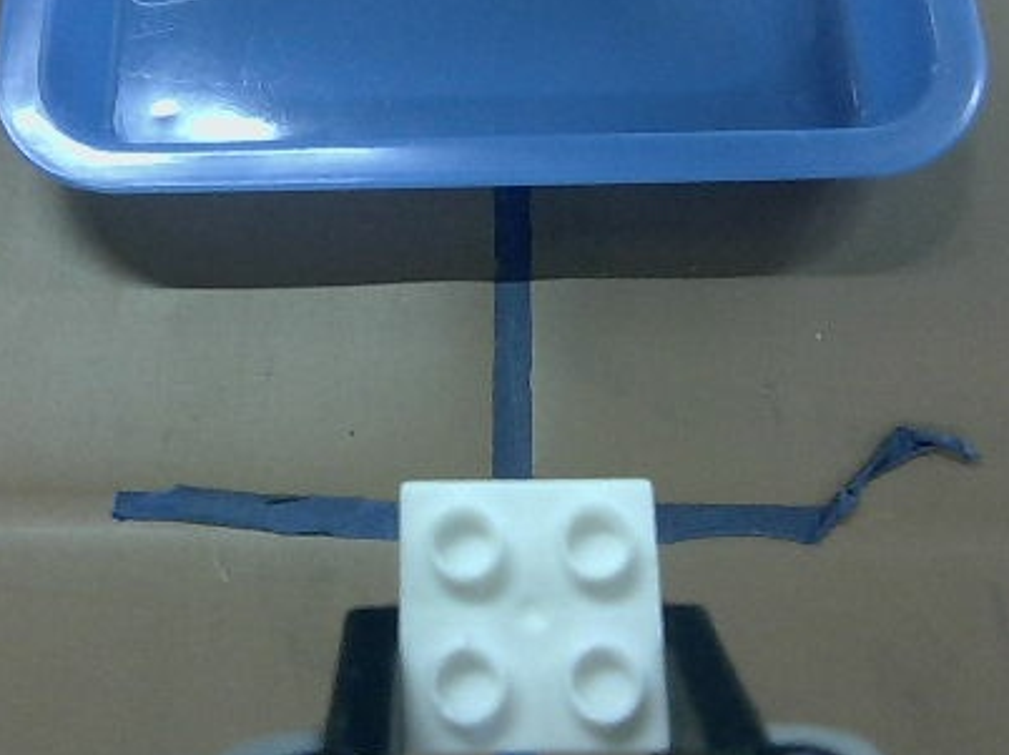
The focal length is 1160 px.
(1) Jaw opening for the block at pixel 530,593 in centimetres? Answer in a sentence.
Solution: That'd be about 3.3 centimeters.
